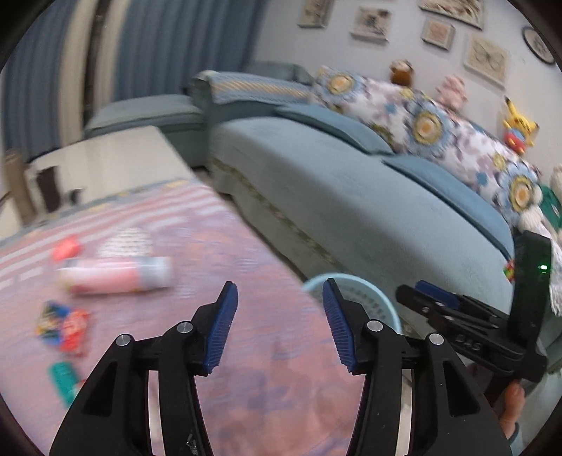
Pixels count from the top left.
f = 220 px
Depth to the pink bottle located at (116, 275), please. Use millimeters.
201 millimetres.

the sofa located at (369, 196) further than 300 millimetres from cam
Yep.

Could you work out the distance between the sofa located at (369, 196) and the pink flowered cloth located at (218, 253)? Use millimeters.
437 millimetres.

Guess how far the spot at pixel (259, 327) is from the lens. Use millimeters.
240 millimetres.

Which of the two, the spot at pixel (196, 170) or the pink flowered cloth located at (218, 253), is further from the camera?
The spot at pixel (196, 170).

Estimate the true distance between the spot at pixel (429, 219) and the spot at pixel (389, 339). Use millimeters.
604 millimetres.

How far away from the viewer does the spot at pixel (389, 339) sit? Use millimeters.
68 millimetres.

